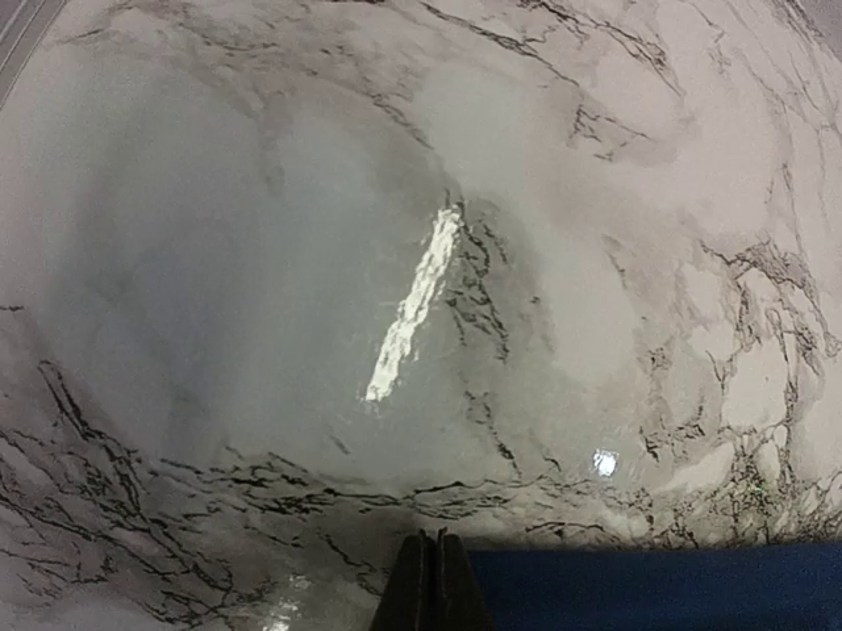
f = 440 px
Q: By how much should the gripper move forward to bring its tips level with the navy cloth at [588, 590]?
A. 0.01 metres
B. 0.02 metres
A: A
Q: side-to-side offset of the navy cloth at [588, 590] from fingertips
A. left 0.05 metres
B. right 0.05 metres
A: B
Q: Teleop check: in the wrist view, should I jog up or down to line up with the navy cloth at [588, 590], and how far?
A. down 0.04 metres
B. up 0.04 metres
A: A
